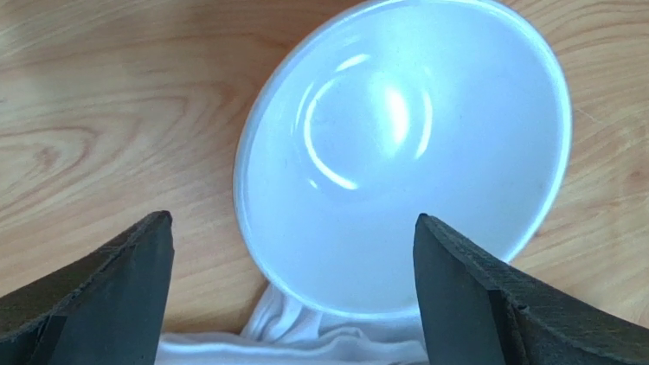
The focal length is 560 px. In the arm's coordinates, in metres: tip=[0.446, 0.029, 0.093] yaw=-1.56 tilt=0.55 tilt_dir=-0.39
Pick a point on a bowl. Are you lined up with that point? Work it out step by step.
Bowl: at (404, 148)
Going straight down, the gripper lands at: (267, 175)
Gap right in the picture ≈ 0.060 m
Gap up in the picture ≈ -0.006 m (as if seen from straight overhead; perspective puts the point's pixel above the landing spot)
Picture right, in the arm's axes = (cos(yaw), sin(yaw)) = (cos(-1.56), sin(-1.56)) = (0.011, -1.000)
Picture up, in the arm's axes = (-sin(yaw), cos(yaw)) = (1.000, 0.011)
Move = gap right * picture right + gap up * picture up = 0.060 * (0.011, -1.000) + (-0.006) * (1.000, 0.011) = (-0.005, -0.060) m
New position = tip + move = (0.446, 0.029) + (-0.005, -0.060) = (0.441, -0.031) m
Length of the move = sqrt((-0.005)^2 + (-0.060)^2) = 0.060 m
Lined up (within 0.02 m)? 0.060 >= 0.02, so no
